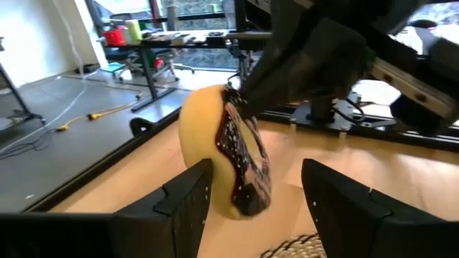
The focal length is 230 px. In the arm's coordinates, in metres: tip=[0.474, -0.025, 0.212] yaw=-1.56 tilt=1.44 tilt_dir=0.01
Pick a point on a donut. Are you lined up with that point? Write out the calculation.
Donut: pixel (223, 153)
Where the gripper would land if lowered straight down: below the image
Gap right in the image ≈ -0.014 m
Gap up in the image ≈ 0.012 m
Image right, in the arm's axes = (cos(yaw), sin(yaw)) = (cos(-1.56), sin(-1.56)) = (0.011, -1.000)
Image up, in the arm's axes = (-sin(yaw), cos(yaw)) = (1.000, 0.011)
Move = gap right · image right + gap up · image up = -0.014 · (0.011, -1.000) + 0.012 · (1.000, 0.011) = (0.012, 0.014) m
New position = tip + move = (0.474, -0.025) + (0.012, 0.014) = (0.486, -0.011) m
Distance to move = √(0.012² + 0.014²) = 0.018 m
Lined up (within 0.02 m)? 0.018 < 0.02, so yes
